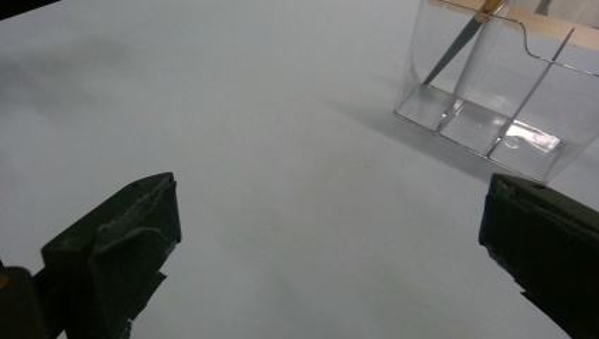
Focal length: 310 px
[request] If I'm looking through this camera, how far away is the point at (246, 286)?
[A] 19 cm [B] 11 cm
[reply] [A] 19 cm
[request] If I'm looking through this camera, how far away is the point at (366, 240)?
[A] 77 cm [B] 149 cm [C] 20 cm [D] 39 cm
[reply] [C] 20 cm
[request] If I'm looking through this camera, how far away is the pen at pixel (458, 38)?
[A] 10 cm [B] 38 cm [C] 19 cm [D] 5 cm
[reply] [C] 19 cm
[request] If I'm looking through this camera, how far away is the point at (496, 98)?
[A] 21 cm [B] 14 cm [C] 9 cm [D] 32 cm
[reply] [A] 21 cm
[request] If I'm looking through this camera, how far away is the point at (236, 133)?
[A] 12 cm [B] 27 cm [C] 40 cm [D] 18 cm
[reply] [B] 27 cm
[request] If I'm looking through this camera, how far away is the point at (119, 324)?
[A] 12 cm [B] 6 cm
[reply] [B] 6 cm
